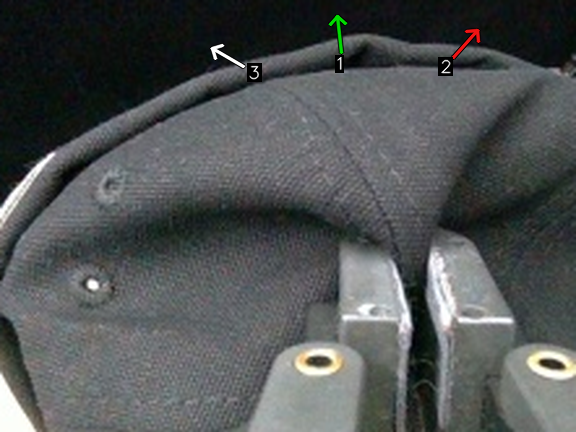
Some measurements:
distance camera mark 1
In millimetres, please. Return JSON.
{"result_mm": 1081}

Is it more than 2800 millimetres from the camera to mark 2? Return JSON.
{"result": false}

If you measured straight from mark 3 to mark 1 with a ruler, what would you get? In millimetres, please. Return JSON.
{"result_mm": 245}

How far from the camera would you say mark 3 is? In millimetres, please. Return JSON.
{"result_mm": 1042}

